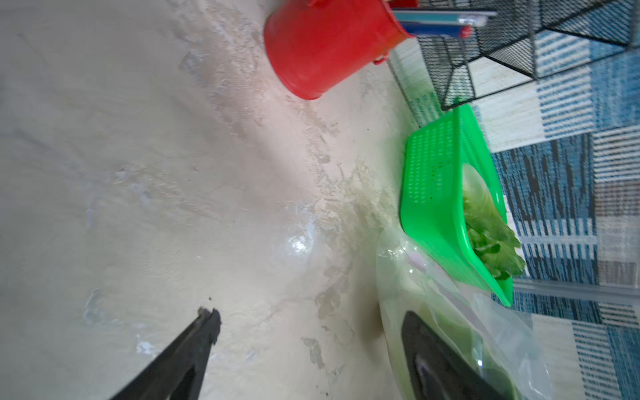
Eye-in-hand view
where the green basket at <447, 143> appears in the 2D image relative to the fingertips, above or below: above
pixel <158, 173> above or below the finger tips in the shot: above
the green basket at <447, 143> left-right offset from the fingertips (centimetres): right: 21
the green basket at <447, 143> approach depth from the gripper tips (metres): 0.27
